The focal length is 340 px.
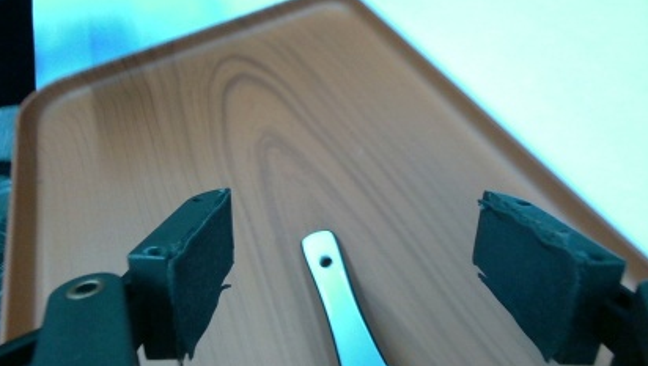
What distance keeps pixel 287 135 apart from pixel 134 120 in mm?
114

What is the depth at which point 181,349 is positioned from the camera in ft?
0.220

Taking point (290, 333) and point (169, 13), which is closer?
point (290, 333)

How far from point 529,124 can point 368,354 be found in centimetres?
16.8

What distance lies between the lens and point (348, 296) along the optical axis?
0.150 m

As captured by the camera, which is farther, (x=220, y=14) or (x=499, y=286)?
(x=220, y=14)

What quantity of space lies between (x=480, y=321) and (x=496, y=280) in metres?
0.074

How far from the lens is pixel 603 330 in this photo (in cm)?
6.4

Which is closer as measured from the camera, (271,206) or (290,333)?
(290,333)

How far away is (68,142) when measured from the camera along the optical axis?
9.19 inches

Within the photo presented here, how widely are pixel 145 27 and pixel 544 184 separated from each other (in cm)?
33.9

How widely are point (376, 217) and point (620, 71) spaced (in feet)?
0.656

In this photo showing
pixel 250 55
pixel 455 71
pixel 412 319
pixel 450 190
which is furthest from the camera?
pixel 250 55

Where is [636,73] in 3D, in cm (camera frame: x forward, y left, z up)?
(22.7, -20.6, 7.3)

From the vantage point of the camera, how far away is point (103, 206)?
7.91 inches

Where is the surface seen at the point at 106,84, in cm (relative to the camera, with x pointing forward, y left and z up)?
(26.5, 17.1, 7.8)

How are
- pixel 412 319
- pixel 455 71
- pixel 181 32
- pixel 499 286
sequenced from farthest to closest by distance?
pixel 181 32 → pixel 455 71 → pixel 412 319 → pixel 499 286

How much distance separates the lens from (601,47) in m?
0.244

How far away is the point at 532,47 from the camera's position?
25.0 centimetres

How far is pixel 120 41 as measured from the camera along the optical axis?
300 millimetres

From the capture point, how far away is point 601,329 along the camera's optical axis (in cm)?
6.4

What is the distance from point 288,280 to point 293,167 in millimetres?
69

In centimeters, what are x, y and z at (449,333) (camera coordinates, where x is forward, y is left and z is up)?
(14.7, -5.4, -6.5)
